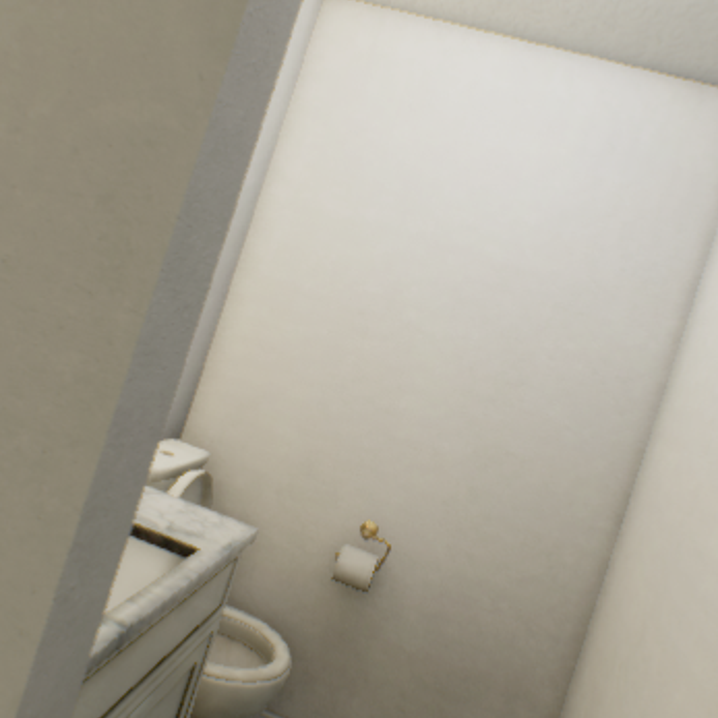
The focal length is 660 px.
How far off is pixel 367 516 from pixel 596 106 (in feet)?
5.14

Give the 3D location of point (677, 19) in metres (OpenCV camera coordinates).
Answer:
(0.89, -0.95, 1.78)

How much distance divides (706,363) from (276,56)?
153cm

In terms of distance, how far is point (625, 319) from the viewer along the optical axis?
6.94 ft

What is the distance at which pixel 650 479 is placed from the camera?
1.96 m

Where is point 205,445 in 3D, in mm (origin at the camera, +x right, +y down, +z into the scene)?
(-538, 300, 2367)

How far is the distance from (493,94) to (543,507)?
139cm

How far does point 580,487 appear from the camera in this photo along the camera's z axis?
2.14 metres

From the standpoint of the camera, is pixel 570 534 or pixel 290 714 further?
pixel 290 714

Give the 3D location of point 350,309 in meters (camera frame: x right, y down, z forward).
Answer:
(-0.03, -0.18, 2.28)

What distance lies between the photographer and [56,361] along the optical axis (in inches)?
25.4

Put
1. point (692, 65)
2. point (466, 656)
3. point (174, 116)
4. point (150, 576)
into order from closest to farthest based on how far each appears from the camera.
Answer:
point (174, 116)
point (150, 576)
point (692, 65)
point (466, 656)

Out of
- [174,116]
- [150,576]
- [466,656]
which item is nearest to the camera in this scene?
[174,116]

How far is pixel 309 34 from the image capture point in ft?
7.48

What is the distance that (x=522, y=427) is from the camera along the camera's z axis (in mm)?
2172

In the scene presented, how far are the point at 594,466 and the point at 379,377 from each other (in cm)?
76

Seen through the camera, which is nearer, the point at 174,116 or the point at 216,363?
the point at 174,116

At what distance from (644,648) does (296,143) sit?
1856 millimetres

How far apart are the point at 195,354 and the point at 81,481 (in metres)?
1.65

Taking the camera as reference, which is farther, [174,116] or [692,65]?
[692,65]

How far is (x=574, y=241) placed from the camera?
214 centimetres

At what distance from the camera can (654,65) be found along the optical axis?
2056mm

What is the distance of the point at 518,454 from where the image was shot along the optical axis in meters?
2.17
